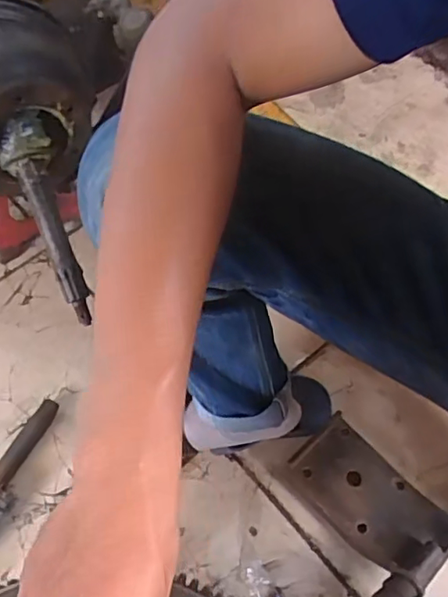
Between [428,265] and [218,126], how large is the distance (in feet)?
0.717

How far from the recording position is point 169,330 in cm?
27.7

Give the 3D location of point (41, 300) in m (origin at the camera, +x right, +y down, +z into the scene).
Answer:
(-0.277, 0.004, 0.829)

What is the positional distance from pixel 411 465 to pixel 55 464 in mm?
461

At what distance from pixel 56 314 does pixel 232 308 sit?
44.6 centimetres

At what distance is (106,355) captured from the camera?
0.268 metres

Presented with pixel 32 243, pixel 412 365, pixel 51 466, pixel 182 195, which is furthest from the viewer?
pixel 32 243

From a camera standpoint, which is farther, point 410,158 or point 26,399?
point 410,158

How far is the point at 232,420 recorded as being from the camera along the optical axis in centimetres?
59.3

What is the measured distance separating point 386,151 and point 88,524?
816mm

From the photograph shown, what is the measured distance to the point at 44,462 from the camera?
0.711m

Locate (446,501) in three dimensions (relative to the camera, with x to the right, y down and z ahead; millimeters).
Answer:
(277, 254, 688)

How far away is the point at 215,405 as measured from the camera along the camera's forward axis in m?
0.579

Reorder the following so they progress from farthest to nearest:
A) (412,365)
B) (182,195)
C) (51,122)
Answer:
(51,122)
(412,365)
(182,195)

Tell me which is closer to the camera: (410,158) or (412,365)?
(412,365)

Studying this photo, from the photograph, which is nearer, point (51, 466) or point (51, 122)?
point (51, 122)

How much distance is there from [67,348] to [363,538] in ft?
1.520

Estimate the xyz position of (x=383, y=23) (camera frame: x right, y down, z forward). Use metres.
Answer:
(0.070, -0.121, 0.253)

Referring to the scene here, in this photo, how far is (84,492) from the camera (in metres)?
0.267

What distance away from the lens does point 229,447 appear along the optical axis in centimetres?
67.8

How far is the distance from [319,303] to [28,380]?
51.0 centimetres

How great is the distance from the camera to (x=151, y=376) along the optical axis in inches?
10.62

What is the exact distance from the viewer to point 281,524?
67.8 cm
